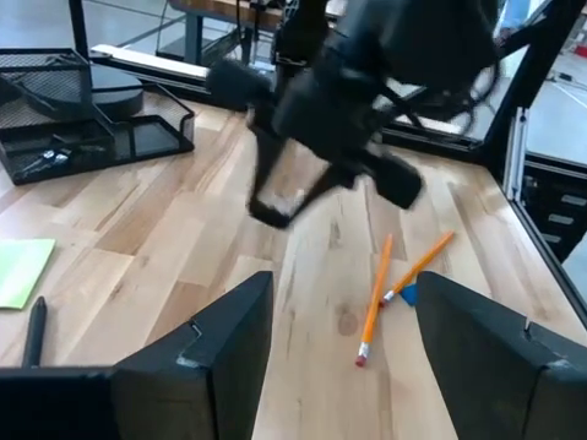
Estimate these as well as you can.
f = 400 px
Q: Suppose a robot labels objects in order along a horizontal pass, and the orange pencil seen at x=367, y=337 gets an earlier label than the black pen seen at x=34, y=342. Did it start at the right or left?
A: Right.
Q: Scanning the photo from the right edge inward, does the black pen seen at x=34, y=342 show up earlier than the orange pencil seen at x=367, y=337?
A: No.
